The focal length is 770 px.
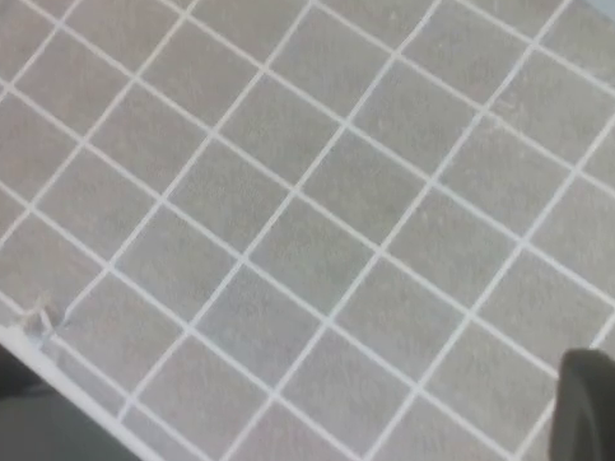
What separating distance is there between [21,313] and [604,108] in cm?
27.3

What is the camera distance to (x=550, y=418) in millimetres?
312

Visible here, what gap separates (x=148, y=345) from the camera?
337mm

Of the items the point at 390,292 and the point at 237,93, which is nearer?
the point at 390,292

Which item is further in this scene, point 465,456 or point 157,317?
point 157,317

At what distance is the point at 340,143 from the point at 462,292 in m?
0.09

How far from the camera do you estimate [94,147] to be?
14.28 inches

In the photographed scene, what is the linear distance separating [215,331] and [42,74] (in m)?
0.15

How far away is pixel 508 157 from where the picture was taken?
1.117ft

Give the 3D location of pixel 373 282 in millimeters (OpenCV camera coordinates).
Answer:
(29, 23, 333)

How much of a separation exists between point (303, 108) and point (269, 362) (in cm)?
11.7

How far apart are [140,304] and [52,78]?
0.12m

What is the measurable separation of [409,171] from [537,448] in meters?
0.13

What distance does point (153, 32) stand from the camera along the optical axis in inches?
14.69

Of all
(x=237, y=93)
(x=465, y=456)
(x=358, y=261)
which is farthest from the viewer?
(x=237, y=93)

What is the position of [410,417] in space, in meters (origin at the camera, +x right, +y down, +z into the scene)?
(0.043, 0.078, 0.318)

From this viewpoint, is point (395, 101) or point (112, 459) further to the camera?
point (395, 101)

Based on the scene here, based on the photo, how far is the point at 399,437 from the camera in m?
0.32

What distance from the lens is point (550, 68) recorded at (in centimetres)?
34.7

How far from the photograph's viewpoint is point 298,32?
365mm

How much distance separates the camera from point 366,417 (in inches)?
12.60

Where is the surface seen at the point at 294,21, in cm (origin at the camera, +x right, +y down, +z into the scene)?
(-0.6, -9.8, 36.6)

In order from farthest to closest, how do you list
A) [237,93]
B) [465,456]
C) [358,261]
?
[237,93] > [358,261] > [465,456]
